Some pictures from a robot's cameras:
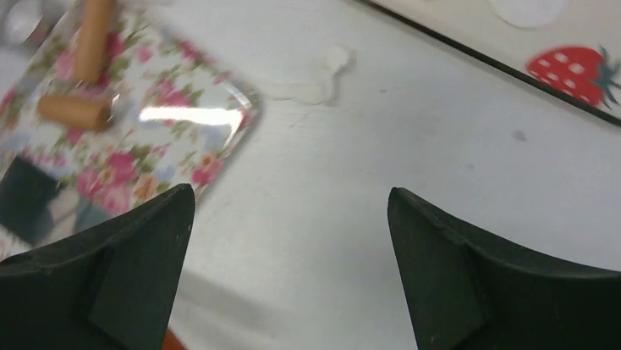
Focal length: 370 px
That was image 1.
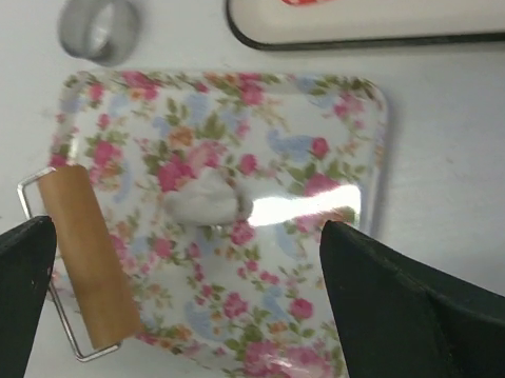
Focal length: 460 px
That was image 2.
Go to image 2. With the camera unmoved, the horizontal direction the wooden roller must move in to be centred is right.
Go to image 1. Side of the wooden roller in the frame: left.
